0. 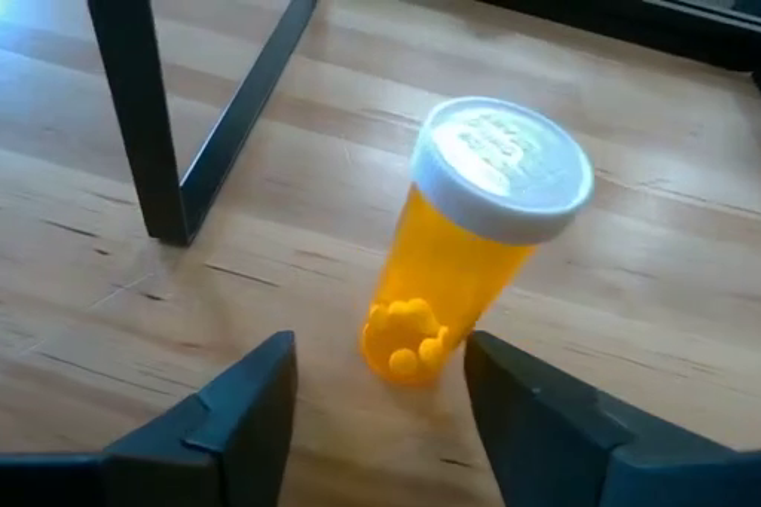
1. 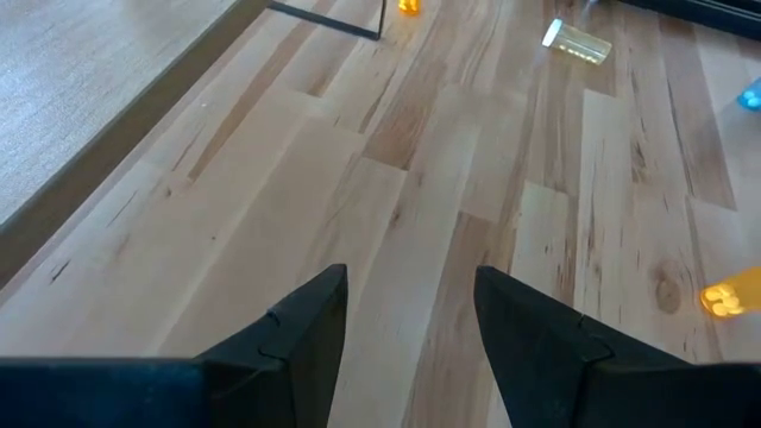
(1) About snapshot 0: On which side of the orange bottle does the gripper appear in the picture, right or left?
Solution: Left
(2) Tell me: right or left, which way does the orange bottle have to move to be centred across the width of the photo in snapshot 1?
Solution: Left
